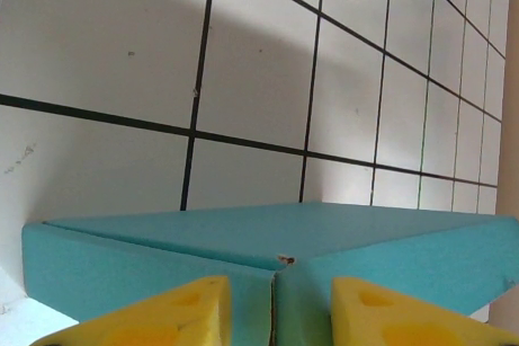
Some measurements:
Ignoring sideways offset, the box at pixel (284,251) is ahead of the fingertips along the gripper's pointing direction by 16 millimetres.
